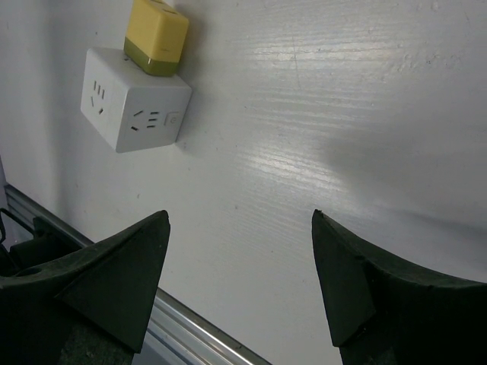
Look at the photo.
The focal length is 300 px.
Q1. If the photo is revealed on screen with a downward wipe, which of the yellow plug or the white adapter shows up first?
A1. The yellow plug.

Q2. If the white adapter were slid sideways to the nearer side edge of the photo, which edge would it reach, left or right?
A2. Left.

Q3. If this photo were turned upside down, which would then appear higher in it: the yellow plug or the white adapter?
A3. The white adapter.

